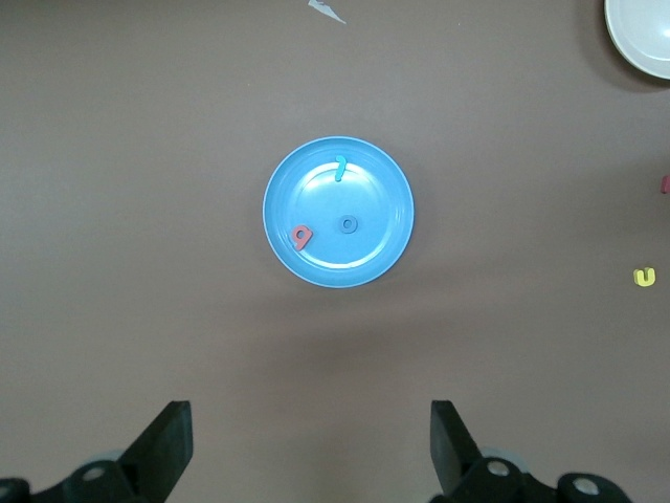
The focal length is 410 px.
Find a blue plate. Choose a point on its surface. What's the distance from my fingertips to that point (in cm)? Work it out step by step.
Where the fingertips would meet: pixel (312, 409), depth ≈ 16.4 cm
Blue plate: pixel (338, 203), depth ≈ 54.7 cm
Ahead = object depth - fingertip depth = 54.7 - 16.4 = 38.3 cm
Right of the fingertips ≈ 1.1 cm
Down from the fingertips ≈ -13.2 cm
Distance = √(ahead² + right² + down²) = √(38.3² + 1.1² + (-13.2)²) = 40.5 cm
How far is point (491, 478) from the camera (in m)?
0.10
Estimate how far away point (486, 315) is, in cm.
56.8
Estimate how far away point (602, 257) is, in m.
0.55
